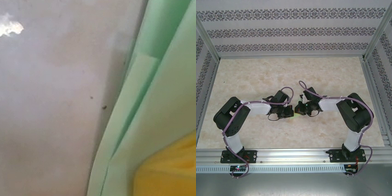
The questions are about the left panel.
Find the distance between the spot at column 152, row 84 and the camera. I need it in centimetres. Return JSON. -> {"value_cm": 8.6}
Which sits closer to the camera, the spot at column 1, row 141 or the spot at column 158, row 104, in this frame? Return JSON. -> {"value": "spot at column 1, row 141"}
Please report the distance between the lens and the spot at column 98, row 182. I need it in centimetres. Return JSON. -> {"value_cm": 8.1}
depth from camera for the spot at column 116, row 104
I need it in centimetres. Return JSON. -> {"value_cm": 8.0}
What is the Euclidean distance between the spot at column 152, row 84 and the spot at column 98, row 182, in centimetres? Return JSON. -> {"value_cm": 2.6}
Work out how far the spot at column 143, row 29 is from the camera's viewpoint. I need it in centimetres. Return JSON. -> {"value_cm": 8.1}
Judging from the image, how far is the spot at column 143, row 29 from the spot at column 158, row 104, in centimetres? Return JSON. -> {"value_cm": 1.8}
